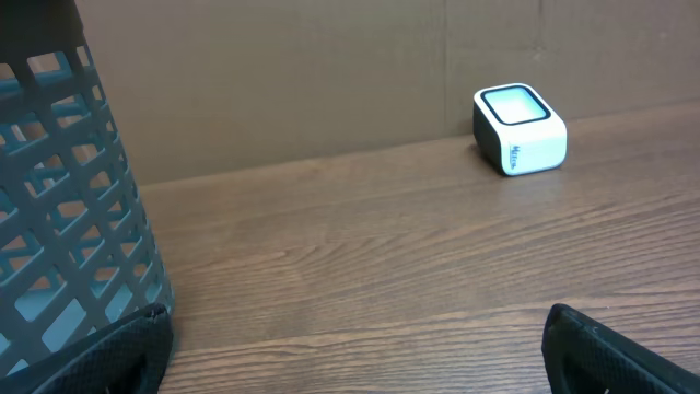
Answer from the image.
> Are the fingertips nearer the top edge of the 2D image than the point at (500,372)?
Yes.
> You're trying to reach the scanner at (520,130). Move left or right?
Right.
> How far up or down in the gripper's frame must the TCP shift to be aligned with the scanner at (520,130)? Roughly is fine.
Down by 5 cm.
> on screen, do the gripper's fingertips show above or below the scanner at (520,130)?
Below.
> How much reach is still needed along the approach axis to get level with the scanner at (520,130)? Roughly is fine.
38 cm.
